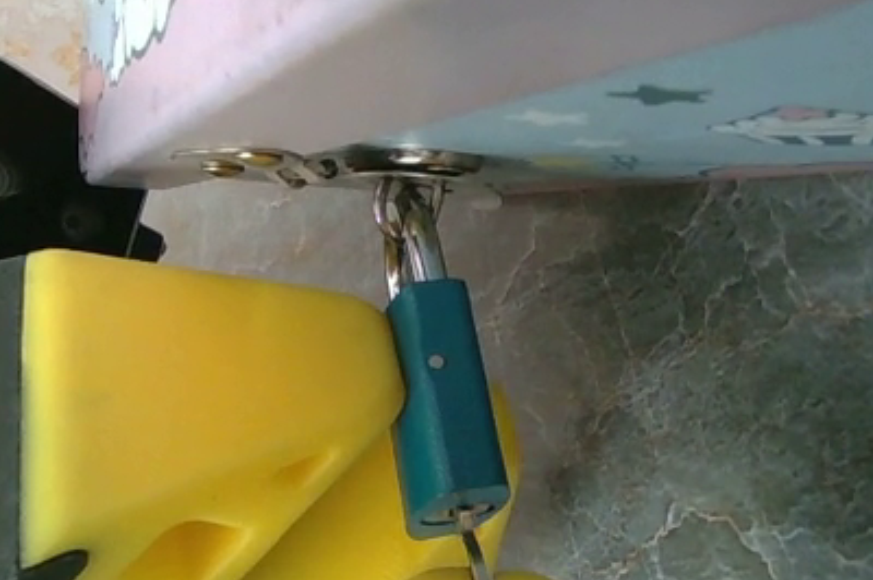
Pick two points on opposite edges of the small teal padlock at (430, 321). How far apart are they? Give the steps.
Real size: about 4.1 cm
Endpoints: (411, 185), (461, 530)
Apparent size = sqrt((461 - 411)^2 + (530 - 185)^2) = 349 px
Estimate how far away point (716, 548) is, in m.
0.116
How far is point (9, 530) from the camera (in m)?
0.075
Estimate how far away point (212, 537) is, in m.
0.092
